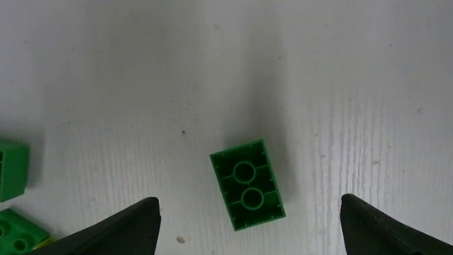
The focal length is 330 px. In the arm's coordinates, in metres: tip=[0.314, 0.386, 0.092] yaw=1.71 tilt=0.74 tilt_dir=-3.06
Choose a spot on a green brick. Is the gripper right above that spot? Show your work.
Green brick: pixel (244, 171)
Where the gripper would land: (248, 184)
Error right in the image ≈ -0.003 m
Error up in the image ≈ 0.007 m
Image right, in the arm's axes = (cos(yaw), sin(yaw)) = (cos(1.71), sin(1.71)) = (-0.139, 0.990)
Image up, in the arm's axes = (-sin(yaw), cos(yaw)) = (-0.990, -0.139)
Move = error right · image right + error up · image up = -0.003 · (-0.139, 0.990) + 0.007 · (-0.990, -0.139) = (-0.007, -0.004) m
New position = tip + move = (0.314, 0.386) + (-0.007, -0.004) = (0.307, 0.382) m
Length of the move = √((-0.007)² + (-0.004)²) = 0.008 m
Lined up (within 0.02 m)? 0.008 < 0.02, so yes
